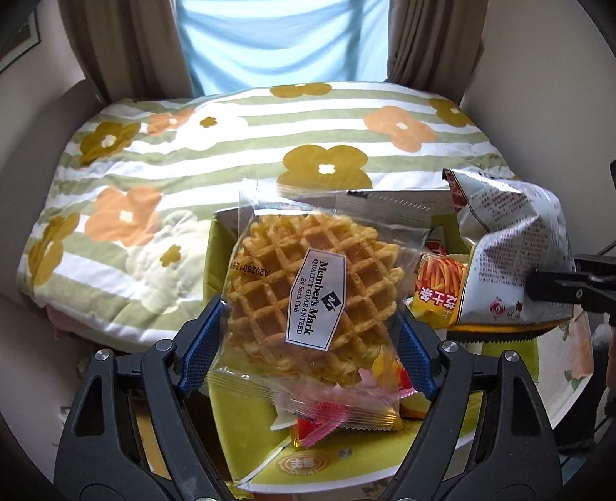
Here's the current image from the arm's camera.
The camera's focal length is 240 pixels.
The range from the camera to the spot at pixel column 289, row 295 is 8.8 cm.
A straight line from the spot at pixel column 208, row 325 to the spot at pixel column 208, row 355 would be 1.2 cm long.
In this image, the spot at pixel column 267, row 64 is behind the spot at pixel column 258, row 155 by roughly 34.4 cm.
The depth at the spot at pixel column 129, row 347 is 41.2 cm.
In the real scene, the spot at pixel column 258, row 155 and the spot at pixel column 267, row 64 are separated by 77.2 cm, point to point.
The depth at the spot at pixel column 294, row 359 is 8.3 cm.
From the spot at pixel column 129, row 347 to the spot at pixel column 289, row 295 it is 60.0 cm.
The distance between the lens and the spot at pixel column 208, row 325 is 8.4 cm.
